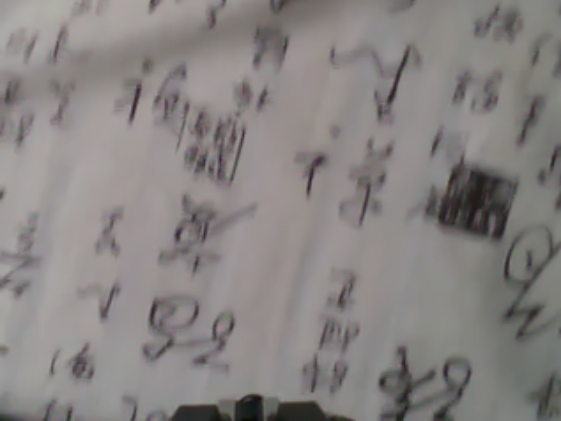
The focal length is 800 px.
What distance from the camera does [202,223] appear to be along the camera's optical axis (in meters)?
0.360

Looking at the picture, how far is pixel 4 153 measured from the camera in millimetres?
354

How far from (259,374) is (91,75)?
155mm

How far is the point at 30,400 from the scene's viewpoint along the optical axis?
0.368m

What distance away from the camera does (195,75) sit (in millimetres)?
352

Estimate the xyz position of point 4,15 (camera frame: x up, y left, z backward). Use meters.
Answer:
(0.085, 0.120, -0.345)

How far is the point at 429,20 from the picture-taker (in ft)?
1.152

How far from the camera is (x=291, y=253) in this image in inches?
14.26

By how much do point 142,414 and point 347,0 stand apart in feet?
0.686

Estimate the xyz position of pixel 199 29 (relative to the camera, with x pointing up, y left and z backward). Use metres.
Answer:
(0.080, 0.036, -0.348)

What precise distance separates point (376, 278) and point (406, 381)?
49mm

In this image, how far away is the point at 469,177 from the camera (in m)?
0.359

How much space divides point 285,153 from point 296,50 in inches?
1.79

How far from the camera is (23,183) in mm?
356

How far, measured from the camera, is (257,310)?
365 mm

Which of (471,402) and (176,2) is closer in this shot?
(176,2)

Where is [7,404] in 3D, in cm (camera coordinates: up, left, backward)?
(-8.9, 12.5, -36.8)

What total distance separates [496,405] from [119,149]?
20.7 cm

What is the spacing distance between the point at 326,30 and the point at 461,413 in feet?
0.602
